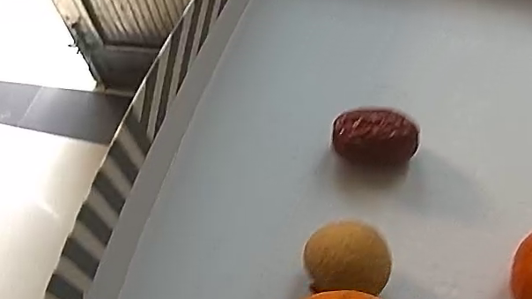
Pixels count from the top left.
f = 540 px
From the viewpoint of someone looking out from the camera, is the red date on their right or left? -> Right.
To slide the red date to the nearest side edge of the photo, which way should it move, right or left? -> Right.
